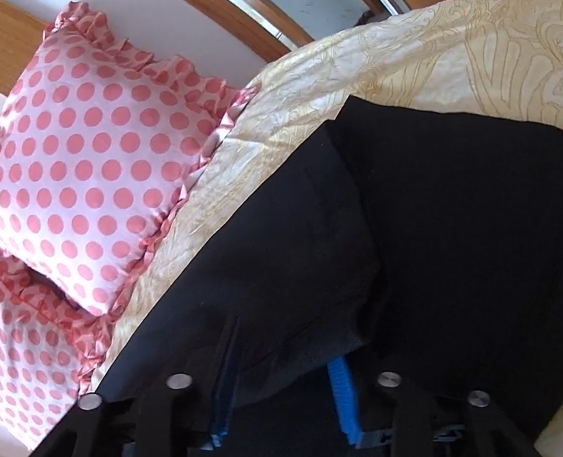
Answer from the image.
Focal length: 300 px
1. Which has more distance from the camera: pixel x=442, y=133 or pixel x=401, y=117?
Pixel x=401, y=117.
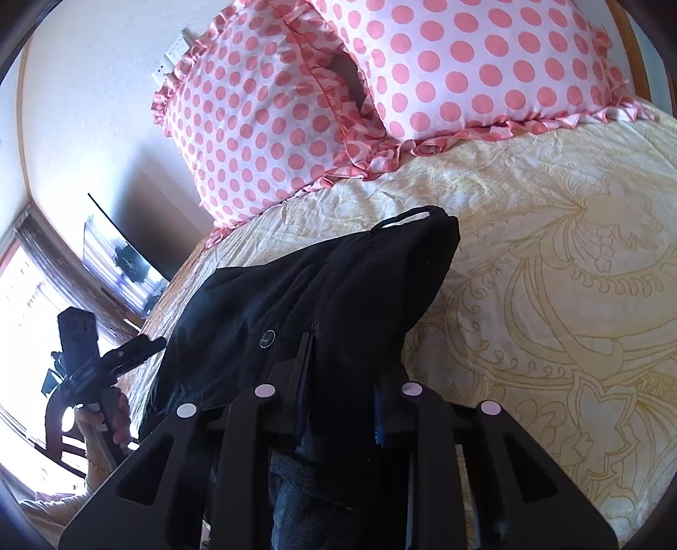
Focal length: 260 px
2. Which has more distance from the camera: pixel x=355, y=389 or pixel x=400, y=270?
Pixel x=400, y=270.
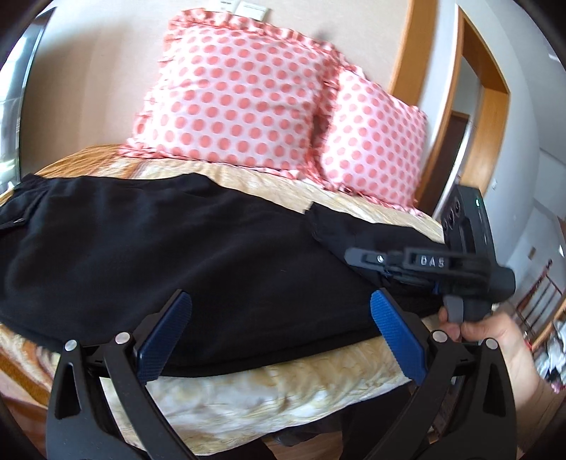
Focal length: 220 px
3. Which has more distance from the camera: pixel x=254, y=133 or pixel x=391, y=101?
Pixel x=391, y=101.
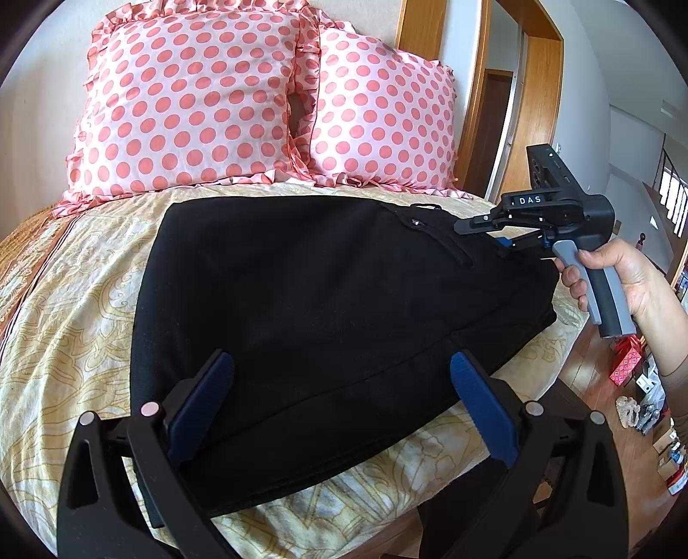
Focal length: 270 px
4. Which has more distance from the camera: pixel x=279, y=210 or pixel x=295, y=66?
Pixel x=295, y=66.
